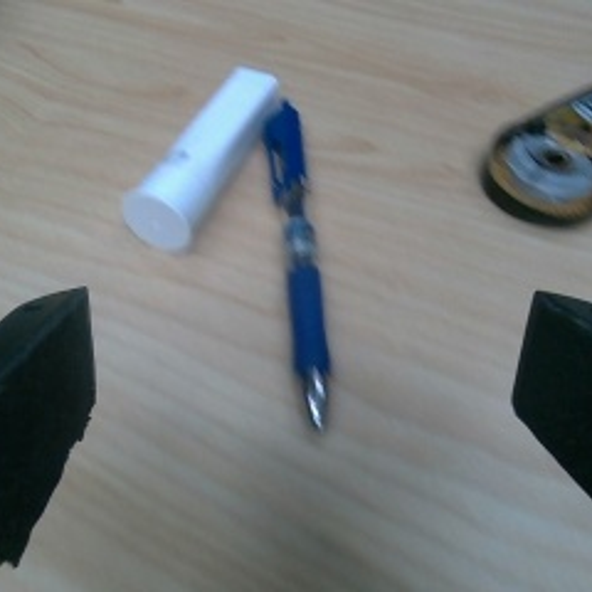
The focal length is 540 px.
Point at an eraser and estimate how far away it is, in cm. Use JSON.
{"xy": [168, 203], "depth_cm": 17.9}
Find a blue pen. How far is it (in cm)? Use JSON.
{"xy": [282, 134], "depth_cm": 21.7}
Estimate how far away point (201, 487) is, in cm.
14.8
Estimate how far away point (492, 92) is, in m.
0.252
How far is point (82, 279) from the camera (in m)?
0.189
